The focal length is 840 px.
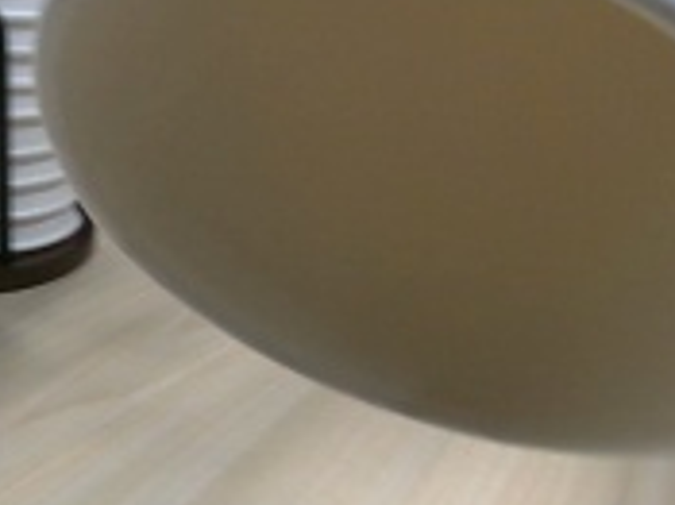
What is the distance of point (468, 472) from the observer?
0.964 ft

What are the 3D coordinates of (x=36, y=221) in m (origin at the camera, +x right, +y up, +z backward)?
(-0.133, 0.014, -0.365)

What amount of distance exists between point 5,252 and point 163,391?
0.337ft

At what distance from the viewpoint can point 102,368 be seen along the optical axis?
0.319 metres

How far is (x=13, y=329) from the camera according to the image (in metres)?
0.334

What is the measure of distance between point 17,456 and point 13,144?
136 millimetres

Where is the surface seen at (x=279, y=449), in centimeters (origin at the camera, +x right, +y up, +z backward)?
(-2.0, -6.8, -29.1)

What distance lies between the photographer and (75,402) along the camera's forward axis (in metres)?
0.297

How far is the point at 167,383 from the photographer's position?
317 millimetres

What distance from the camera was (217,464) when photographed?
27.9 cm

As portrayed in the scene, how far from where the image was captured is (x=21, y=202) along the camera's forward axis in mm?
355

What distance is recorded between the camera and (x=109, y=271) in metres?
0.389

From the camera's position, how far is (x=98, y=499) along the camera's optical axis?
0.842 feet

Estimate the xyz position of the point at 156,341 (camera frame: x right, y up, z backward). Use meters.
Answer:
(-0.074, -0.036, -0.341)
